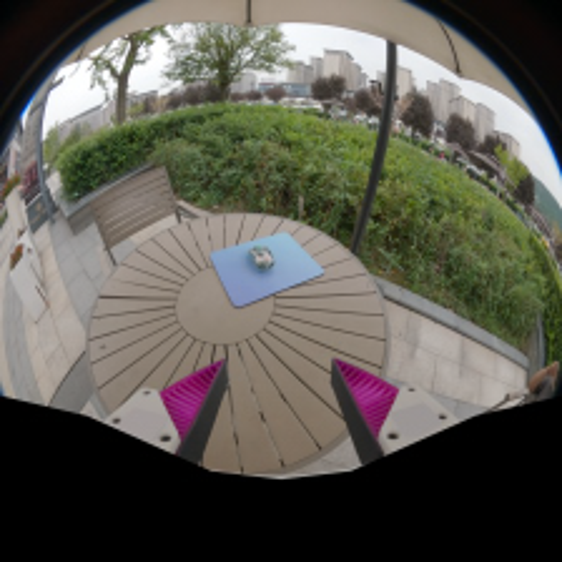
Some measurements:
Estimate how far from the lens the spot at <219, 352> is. The camera is 421 millimetres from the spot at <219, 352>.
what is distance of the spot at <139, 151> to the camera Around 2433 millimetres.
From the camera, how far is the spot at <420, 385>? Its depth is about 1102 millimetres.
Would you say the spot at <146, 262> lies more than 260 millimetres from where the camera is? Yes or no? Yes
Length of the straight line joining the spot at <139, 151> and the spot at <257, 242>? I'd say 3381 millimetres.
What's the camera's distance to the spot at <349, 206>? That's 1630 millimetres.
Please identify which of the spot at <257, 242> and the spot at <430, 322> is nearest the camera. The spot at <257, 242> is closer to the camera.
